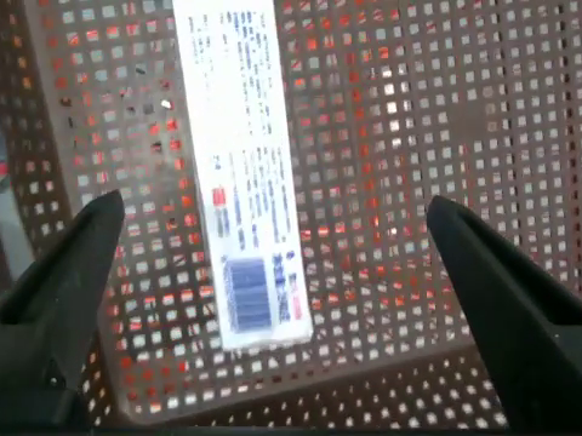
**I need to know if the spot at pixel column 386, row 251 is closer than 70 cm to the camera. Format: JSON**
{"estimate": true}

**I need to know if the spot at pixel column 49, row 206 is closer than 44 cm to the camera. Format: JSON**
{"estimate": true}

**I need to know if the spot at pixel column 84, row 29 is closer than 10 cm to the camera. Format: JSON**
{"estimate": false}

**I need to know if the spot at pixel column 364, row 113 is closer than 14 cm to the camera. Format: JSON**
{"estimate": false}

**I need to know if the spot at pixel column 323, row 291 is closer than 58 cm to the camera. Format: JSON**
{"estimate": true}

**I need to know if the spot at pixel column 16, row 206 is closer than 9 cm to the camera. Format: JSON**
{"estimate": false}

